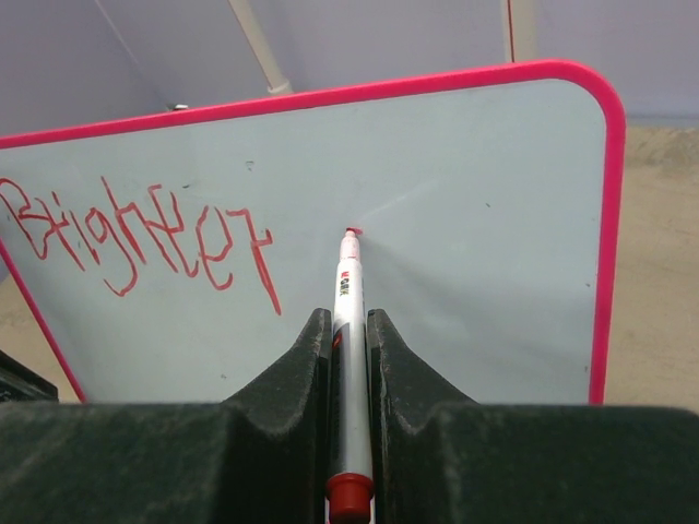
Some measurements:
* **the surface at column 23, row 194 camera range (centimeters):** 27.2
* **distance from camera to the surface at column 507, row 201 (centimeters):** 17.8
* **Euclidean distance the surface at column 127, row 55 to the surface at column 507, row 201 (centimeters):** 83.4
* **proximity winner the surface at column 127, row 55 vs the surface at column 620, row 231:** surface at column 620, row 231
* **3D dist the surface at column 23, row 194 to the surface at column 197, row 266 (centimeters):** 11.6
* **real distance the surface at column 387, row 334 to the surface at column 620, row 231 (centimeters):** 37.6
